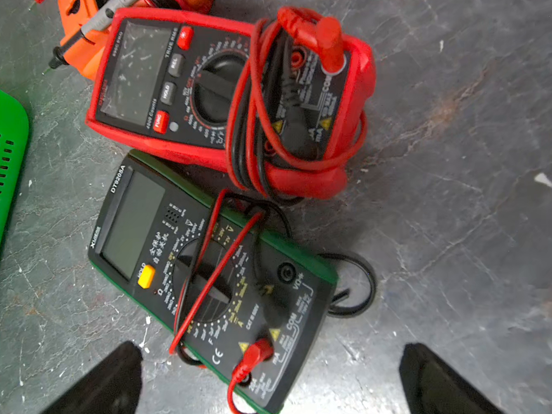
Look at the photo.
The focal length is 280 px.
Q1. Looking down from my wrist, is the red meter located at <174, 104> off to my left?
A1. Yes

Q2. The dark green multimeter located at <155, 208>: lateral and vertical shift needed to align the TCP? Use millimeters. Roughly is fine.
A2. 80 mm left / 1 mm up

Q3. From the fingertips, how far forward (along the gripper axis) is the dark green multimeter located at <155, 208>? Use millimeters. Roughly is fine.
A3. 94 mm

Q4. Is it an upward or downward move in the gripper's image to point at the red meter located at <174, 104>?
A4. Up

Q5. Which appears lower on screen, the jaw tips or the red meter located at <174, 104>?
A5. The jaw tips

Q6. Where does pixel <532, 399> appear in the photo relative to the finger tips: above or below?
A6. Below

